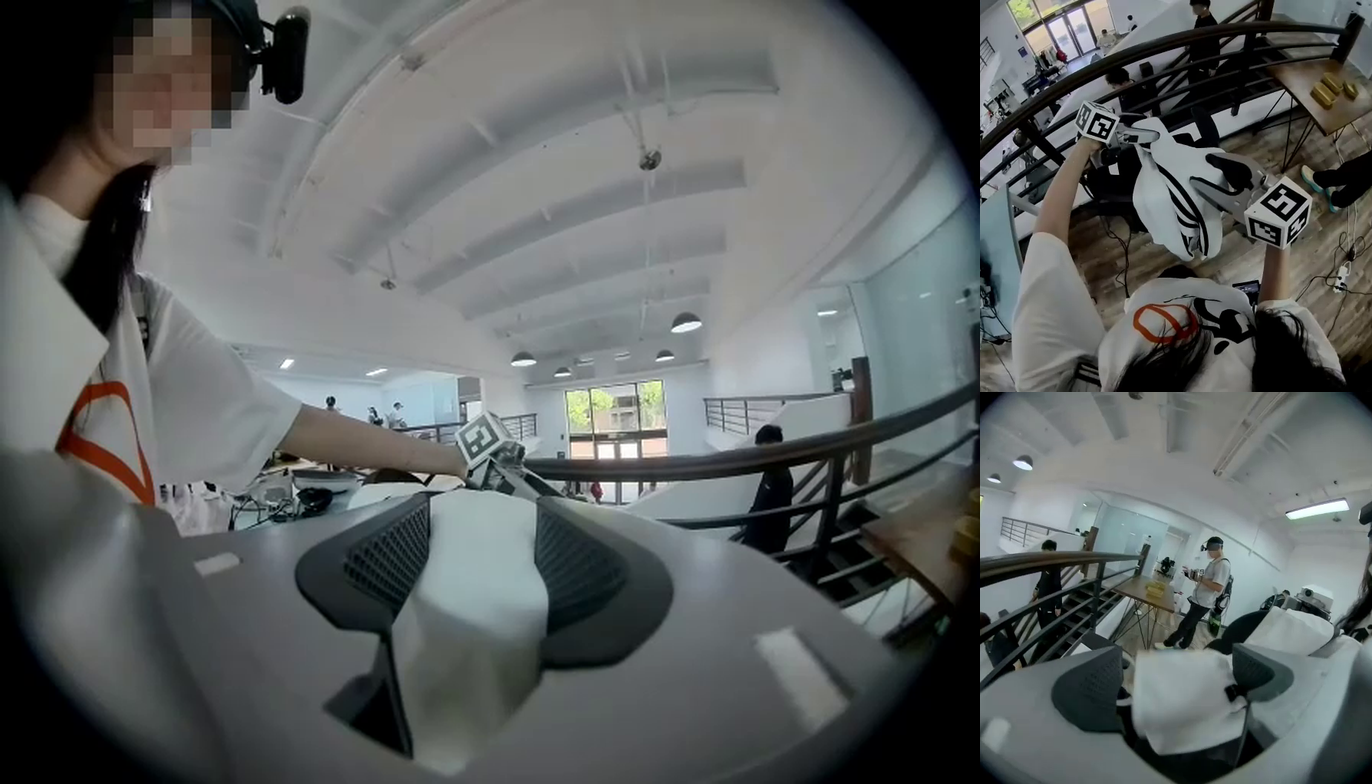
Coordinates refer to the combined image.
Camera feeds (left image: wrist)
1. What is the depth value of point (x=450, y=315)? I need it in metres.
4.901 metres
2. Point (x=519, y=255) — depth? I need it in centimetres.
350.7 centimetres
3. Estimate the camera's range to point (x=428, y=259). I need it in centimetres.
336.6 centimetres
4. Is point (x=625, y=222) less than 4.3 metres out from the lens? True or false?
true
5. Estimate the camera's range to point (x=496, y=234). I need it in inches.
121.6 inches
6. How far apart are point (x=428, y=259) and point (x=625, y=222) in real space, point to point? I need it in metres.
3.013 metres
